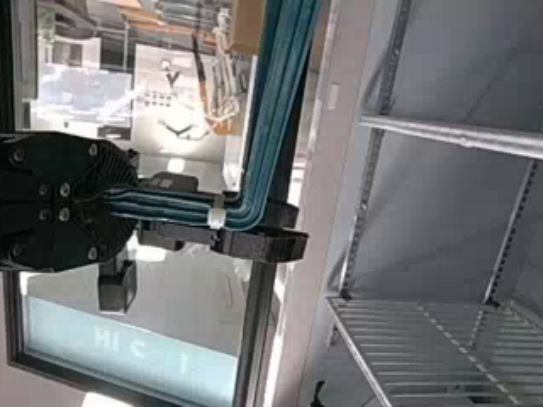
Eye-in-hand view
Query: Depth to the spot at pixel (75, 297), please. Report lengths in cm. Answer in JSON.
Result: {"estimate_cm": 74.7}
Query: Judging by depth only, is the spot at pixel (16, 39) nearer to the viewer than the spot at pixel (384, 119)? Answer in JSON.
Result: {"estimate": false}
Query: Which has the larger depth value, the spot at pixel (363, 22) or the spot at pixel (272, 387)? Answer in JSON.
Result: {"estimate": "spot at pixel (272, 387)"}
Query: Depth-wise, the spot at pixel (399, 128) or the spot at pixel (60, 19): which comes first? Answer in JSON.
Result: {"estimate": "spot at pixel (399, 128)"}
Query: Using depth, how far is the spot at pixel (384, 119) from the spot at pixel (16, 39)? Report lengths in cm. Answer in JSON.
Result: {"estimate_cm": 63.7}
